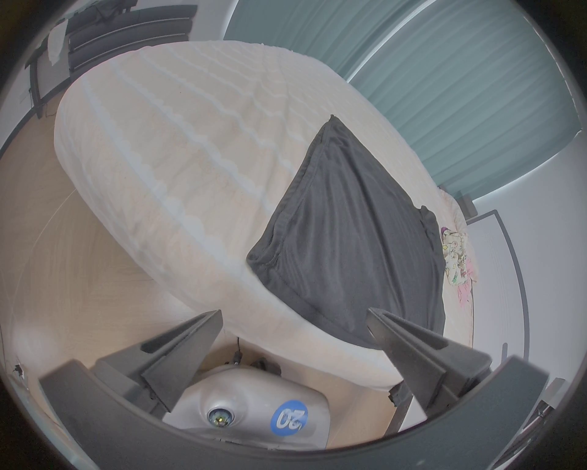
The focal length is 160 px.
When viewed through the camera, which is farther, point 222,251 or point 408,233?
point 408,233

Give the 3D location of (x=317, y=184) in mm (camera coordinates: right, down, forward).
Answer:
(36, -73, 224)

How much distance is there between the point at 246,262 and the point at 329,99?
606 mm

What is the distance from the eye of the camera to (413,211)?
0.40m

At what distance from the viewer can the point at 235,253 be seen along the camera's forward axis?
0.14 meters

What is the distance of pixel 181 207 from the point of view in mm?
134

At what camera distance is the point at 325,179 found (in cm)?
23.9

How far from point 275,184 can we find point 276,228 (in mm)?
65

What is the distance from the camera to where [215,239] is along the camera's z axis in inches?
5.58

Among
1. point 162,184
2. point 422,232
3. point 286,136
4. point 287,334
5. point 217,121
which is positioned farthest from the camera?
point 422,232

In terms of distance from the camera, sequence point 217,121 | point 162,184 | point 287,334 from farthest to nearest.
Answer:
point 217,121 → point 287,334 → point 162,184

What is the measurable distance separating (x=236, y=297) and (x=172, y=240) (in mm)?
82

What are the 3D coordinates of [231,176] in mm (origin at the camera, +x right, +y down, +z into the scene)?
(-70, -67, 169)

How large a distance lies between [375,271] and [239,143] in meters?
0.27

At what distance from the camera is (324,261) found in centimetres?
18.2

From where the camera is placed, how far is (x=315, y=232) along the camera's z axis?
0.619 feet

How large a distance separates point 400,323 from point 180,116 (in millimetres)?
306

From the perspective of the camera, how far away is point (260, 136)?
8.43 inches

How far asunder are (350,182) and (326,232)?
14.1 cm

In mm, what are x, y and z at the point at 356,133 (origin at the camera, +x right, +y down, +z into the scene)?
(198, -313, 422)

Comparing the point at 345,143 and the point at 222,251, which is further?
the point at 345,143

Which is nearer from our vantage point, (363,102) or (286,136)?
(286,136)

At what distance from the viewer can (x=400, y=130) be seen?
116.4cm
